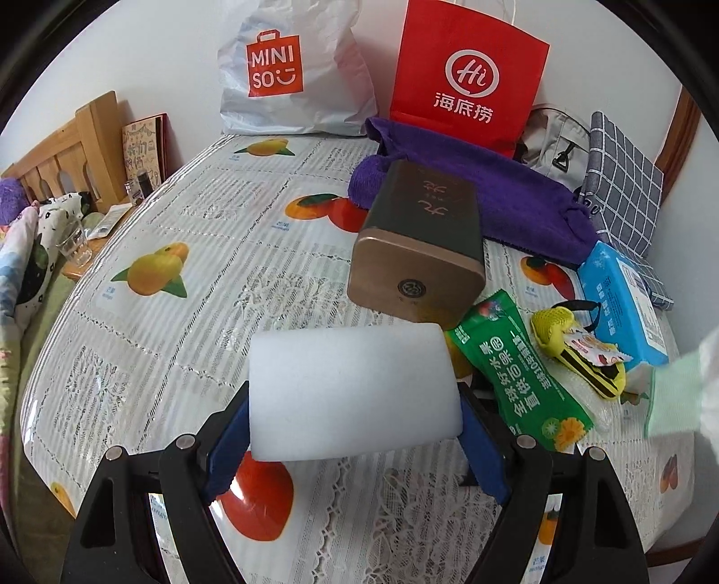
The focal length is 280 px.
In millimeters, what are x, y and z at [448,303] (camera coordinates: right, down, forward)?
(60, -5, 170)

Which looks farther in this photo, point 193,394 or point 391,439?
point 193,394

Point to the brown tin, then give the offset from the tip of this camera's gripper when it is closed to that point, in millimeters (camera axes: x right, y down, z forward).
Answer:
[418,243], offset (36, -74, 19)

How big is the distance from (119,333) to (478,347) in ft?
0.87

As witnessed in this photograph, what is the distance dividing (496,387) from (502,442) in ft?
0.30

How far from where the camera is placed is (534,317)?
19.2 centimetres

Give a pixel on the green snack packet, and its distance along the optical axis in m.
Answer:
[517, 372], 0.150 m

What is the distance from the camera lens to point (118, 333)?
15.4cm

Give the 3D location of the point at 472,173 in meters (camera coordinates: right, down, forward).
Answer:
(0.174, -0.206, 0.347)

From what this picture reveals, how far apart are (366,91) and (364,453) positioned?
0.46m

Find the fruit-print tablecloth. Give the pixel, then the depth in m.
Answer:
(201, 314), 0.176 m

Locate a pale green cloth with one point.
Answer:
(670, 400)

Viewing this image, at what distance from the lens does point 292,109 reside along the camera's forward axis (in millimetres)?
308

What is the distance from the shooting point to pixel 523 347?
0.15 metres

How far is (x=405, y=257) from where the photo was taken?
0.15 m

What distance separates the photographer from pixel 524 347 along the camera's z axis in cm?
15.2

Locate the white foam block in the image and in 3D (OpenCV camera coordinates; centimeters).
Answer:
[353,390], at (-0.1, 2.7, 9.4)

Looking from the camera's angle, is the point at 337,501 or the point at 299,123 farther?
the point at 299,123

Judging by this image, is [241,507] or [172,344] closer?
[241,507]

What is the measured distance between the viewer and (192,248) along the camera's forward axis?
0.691ft

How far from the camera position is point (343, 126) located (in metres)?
0.34

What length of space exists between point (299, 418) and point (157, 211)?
293 millimetres
